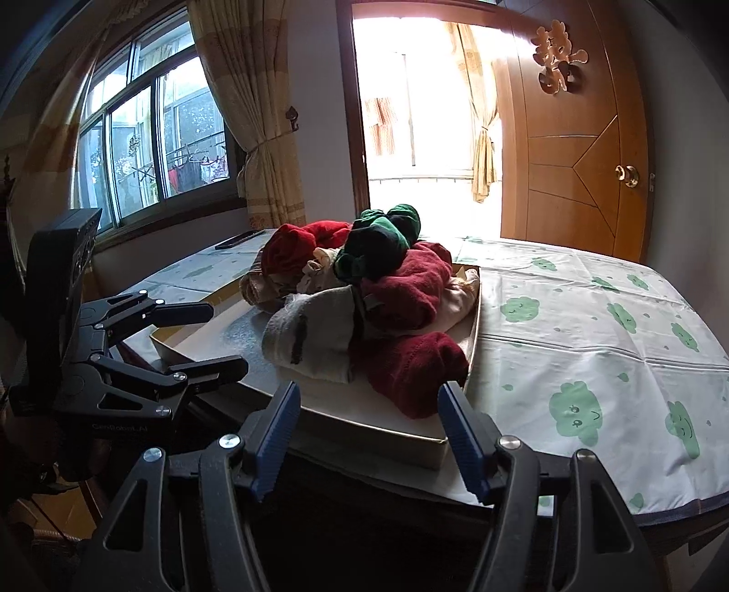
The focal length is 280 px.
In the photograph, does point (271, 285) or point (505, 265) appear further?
point (505, 265)

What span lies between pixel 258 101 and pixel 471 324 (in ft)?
4.659

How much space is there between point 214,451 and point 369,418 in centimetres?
14.3

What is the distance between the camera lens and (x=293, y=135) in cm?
116.1

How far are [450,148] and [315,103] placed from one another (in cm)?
203.9

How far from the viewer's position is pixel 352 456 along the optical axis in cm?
16.9

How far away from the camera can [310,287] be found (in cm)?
30.7

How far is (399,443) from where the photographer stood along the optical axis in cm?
14.8

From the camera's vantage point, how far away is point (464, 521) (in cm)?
12.6

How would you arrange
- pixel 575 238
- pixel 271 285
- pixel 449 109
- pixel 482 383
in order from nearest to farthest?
pixel 482 383
pixel 271 285
pixel 575 238
pixel 449 109

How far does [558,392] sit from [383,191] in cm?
297.5

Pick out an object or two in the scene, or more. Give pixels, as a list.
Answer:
- curtained window (151, 137)
- dark phone (239, 239)
- shallow white drawer (392, 428)

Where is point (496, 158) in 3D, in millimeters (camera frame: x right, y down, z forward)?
(1414, -1702, 2519)

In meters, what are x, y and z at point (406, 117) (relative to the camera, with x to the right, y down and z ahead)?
(0.417, -2.087, 2.456)

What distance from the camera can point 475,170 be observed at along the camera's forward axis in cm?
261.5

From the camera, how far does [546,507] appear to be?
11.1 cm

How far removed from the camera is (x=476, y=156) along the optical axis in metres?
2.543

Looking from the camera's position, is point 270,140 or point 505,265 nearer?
point 505,265
